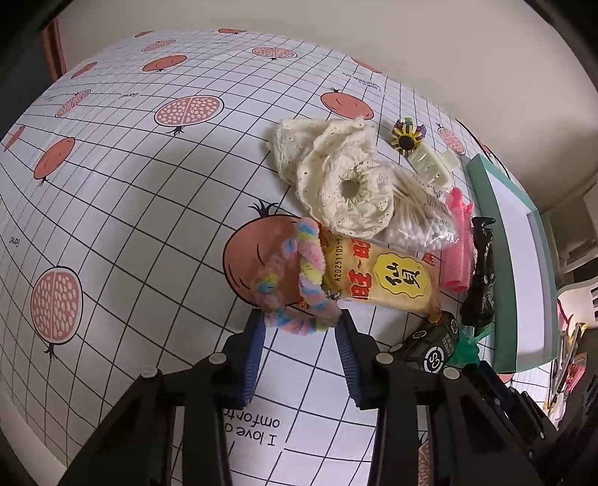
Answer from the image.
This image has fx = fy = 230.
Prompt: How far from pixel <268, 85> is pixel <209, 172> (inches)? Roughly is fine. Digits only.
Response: 6

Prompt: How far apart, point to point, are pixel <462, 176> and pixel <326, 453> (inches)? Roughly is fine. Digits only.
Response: 12

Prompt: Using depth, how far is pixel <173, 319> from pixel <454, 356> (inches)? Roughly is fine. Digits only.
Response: 8

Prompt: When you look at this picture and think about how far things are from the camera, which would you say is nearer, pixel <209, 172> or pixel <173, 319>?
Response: pixel <173, 319>

